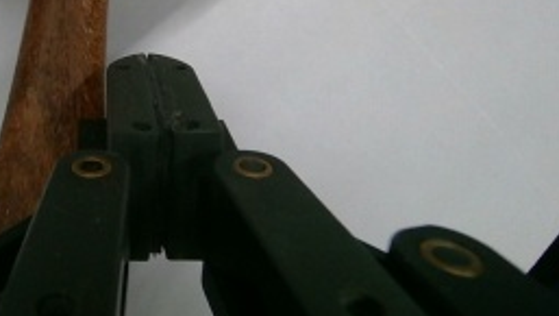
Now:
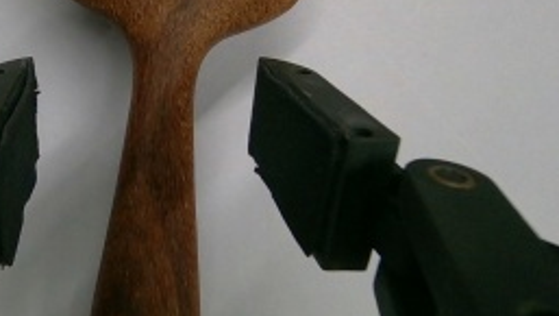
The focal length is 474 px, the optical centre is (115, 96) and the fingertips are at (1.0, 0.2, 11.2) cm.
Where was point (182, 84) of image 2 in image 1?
out of view
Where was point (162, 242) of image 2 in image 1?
[51, 175]
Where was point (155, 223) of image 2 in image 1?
[45, 151]
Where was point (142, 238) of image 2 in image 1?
[28, 169]
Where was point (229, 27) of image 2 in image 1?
out of view
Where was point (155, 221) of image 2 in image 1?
[45, 148]
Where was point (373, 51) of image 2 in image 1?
out of view
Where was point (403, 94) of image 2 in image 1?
[383, 23]
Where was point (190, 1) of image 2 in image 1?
out of view
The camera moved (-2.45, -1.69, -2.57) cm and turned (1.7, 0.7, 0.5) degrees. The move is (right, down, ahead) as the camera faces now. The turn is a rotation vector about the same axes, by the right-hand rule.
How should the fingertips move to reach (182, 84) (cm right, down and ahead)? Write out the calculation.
Match in image 1: out of view, so can't triangulate
Depth ≈ 12.1 cm
Right of the camera = (x - centre x) × depth / focal length = (182 - 115) × 12.1 / 474 = 1.7 cm
Down from the camera = (y - centre y) × depth / focal length = (84 - 96) × 12.1 / 474 = -0.3 cm
Offset = (right, down, depth) - fingertips = (1.7, -0.3, 12.1) - (1.0, 0.2, 11.2) = (0.7, -0.5, 0.9) cm
Between the fingers? maybe
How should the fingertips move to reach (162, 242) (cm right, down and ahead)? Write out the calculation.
Match in image 1: (51, 175)
Lens distortion: small
Without the rotation = (51, 175) rotated by (-1.7, -0.7, -0.5) degrees = (45, 190)
Shift in x = 45 - 162 = -117 px
Pixels from centre = 45 - 115 = -70 px
Depth = (focal length × move right - pixels from centre × move ahead) / shift = (474 × (-2.45) - (-70) × (-2.57)) / (-117) = (-1161.3 - 179.9) / (-117) = -1341.2 / (-117) = 11.5 cm
Right of the camera = (x - centre x) × depth / focal length = (162 - 115) × 11.5 / 474 = 1.1 cm
Down from the camera = (y - centre y) × depth / focal length = (242 - 96) × 11.5 / 474 = 3.5 cm
Offset = (right, down, depth) - fingertips = (1.1, 3.5, 11.5) - (1.0, 0.2, 11.2) = (0.1, 3.3, 0.3) cm
Between the fingers? no
